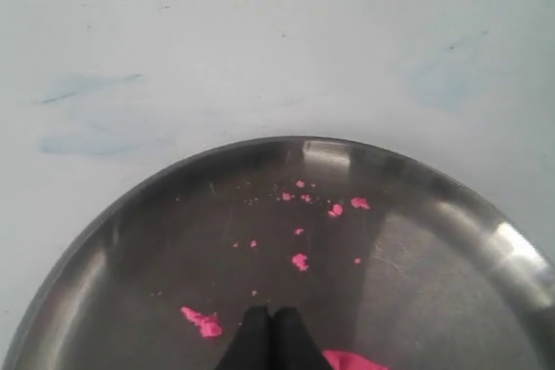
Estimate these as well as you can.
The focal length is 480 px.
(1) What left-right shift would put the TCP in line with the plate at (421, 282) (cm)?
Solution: right by 7.6 centimetres
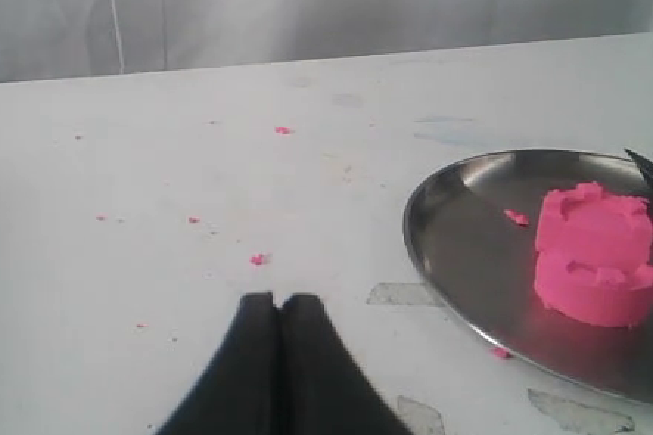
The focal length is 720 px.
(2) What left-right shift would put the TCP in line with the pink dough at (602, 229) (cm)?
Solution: right by 18.8 centimetres
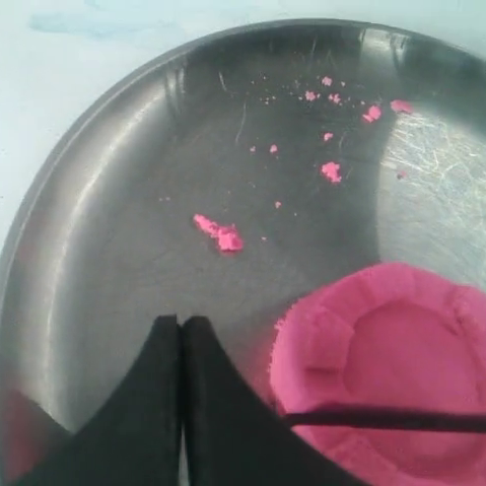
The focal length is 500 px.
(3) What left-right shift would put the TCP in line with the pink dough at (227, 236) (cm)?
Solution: right by 1.7 centimetres
